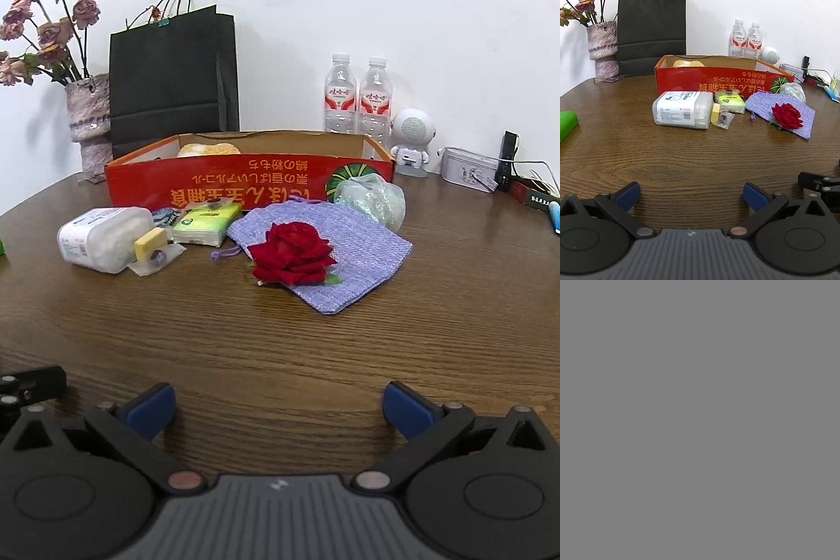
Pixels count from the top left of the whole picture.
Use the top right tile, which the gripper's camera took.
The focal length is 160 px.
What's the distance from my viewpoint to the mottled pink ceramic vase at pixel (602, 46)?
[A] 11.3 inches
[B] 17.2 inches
[B]
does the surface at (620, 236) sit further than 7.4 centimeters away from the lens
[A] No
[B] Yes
[A]
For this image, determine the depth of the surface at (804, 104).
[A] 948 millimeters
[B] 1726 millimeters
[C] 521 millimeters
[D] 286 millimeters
[D]
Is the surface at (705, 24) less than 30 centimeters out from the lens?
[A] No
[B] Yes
[A]
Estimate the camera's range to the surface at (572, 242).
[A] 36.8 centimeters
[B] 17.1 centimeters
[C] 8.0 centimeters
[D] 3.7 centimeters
[D]
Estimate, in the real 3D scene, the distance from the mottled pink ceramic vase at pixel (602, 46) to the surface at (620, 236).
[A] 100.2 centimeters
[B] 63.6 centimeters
[B]
